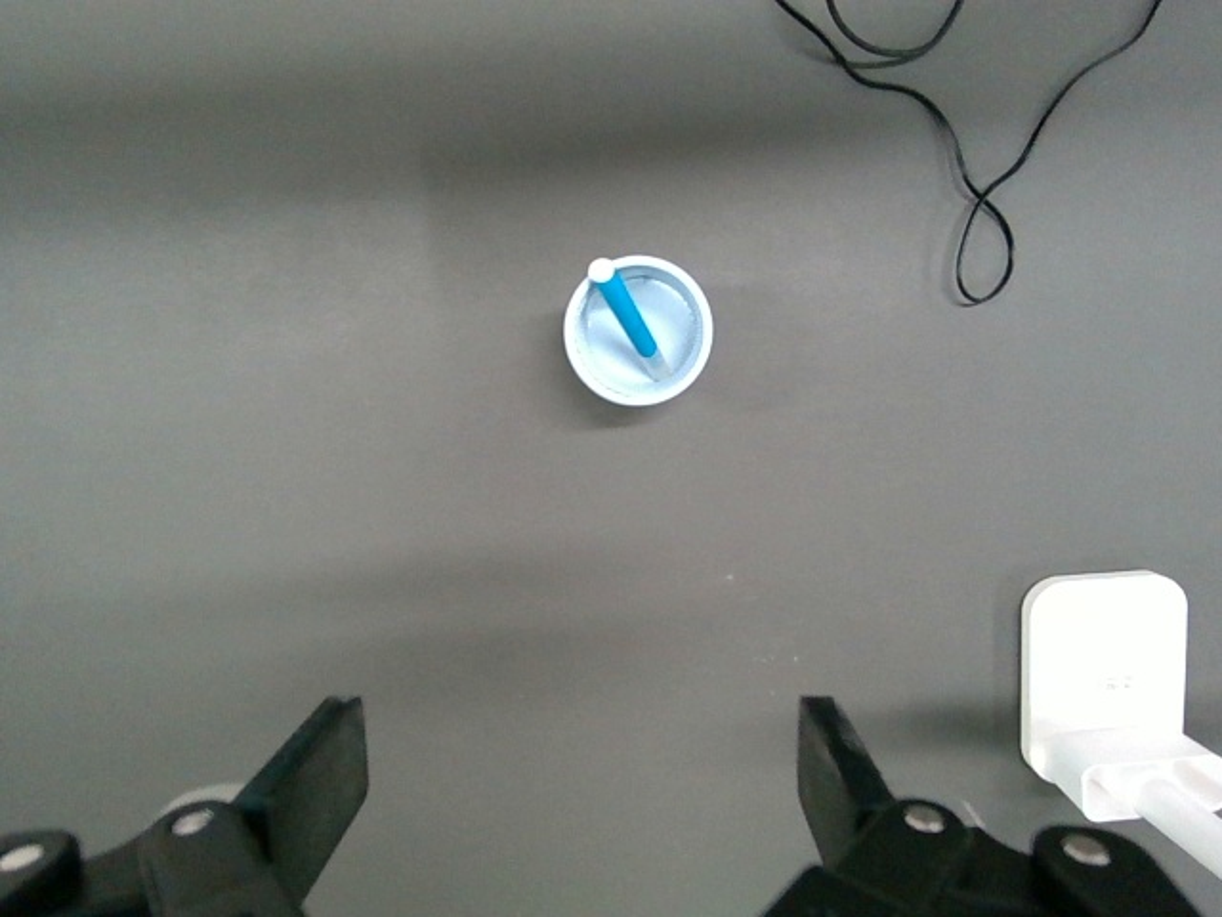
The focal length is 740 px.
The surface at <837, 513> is zero centimetres above the table.
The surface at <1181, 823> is twelve centimetres above the table.
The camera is fifty-six centimetres above the table.
